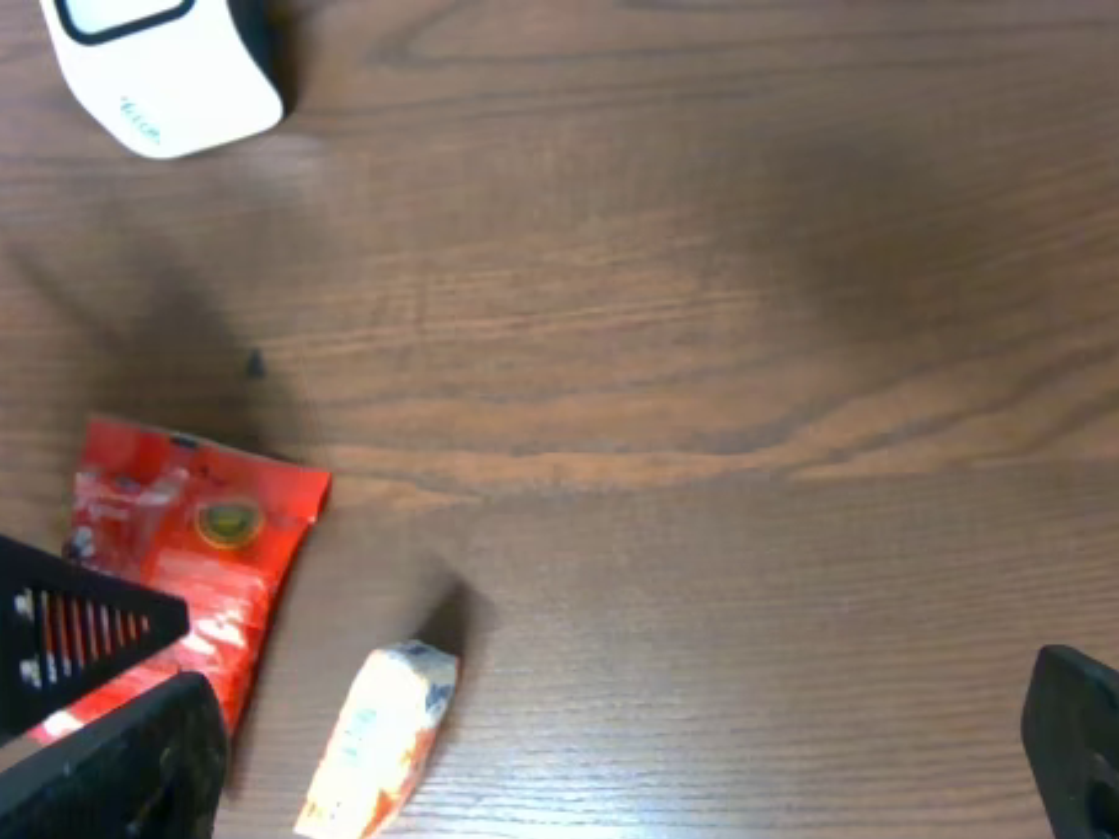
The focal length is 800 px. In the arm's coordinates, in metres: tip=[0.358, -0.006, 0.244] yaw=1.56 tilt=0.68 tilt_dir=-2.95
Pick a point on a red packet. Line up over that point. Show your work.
Red packet: at (195, 512)
Where the gripper would land: (700, 662)
Gap right in the image: about -0.227 m
Gap up in the image: about 0.063 m
Image right, in the arm's axes = (cos(yaw), sin(yaw)) = (cos(1.56), sin(1.56)) = (0.011, 1.000)
Image up, in the arm's axes = (-sin(yaw), cos(yaw)) = (-1.000, 0.011)
Move = gap right * image right + gap up * image up = -0.227 * (0.011, 1.000) + 0.063 * (-1.000, 0.011) = (-0.065, -0.226) m
Goal = tip + move = (0.358, -0.006) + (-0.065, -0.226) = (0.293, -0.232) m
Length of the move = sqrt((-0.065)^2 + (-0.226)^2) = 0.235 m
Lined up before moving (within 0.02 m)? 0.235 >= 0.02, so no
